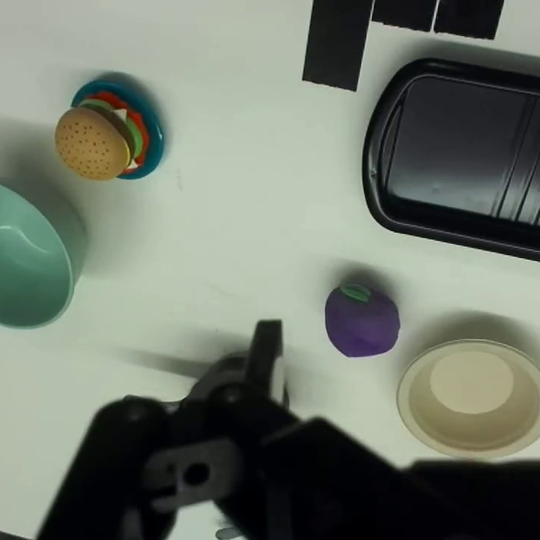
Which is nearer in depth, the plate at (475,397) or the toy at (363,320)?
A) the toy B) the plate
A) the toy
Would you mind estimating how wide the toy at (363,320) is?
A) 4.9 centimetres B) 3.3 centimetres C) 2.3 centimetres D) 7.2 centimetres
D) 7.2 centimetres
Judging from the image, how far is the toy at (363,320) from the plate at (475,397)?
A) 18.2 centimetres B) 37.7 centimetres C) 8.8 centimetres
A) 18.2 centimetres
